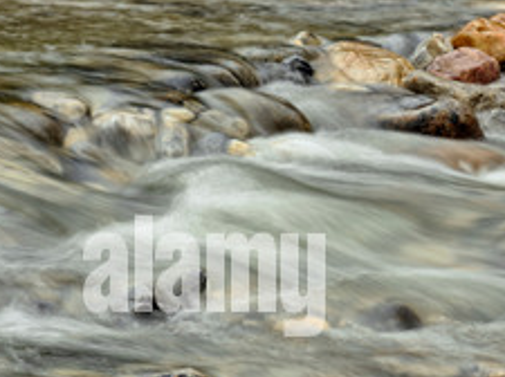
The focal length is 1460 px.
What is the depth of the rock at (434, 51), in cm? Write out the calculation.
Endpoints: (411, 63), (450, 37)
Physical size ≈ 33.6 cm
Size in pixels = sqrt((450 - 411)^2 + (63 - 37)^2) = 47 px
Distance from the camera = focal length * physical size / size in pixels = 1460 * 33.6 / 47 = 1043.7 cm
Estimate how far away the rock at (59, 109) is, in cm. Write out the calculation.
Endpoints: (34, 91), (85, 121)
Physical size ≈ 33.3 cm
Size in pixels = sqrt((85 - 34)^2 + (121 - 91)^2) = 59 px
Distance from the camera = focal length * physical size / size in pixels = 1460 * 33.3 / 59 = 824.0 cm
